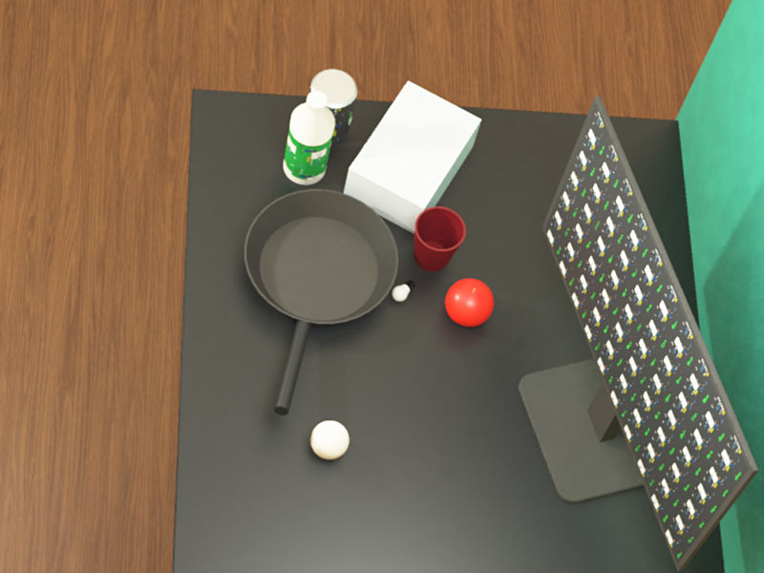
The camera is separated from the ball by 2.86 m.
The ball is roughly 0.05 m across.
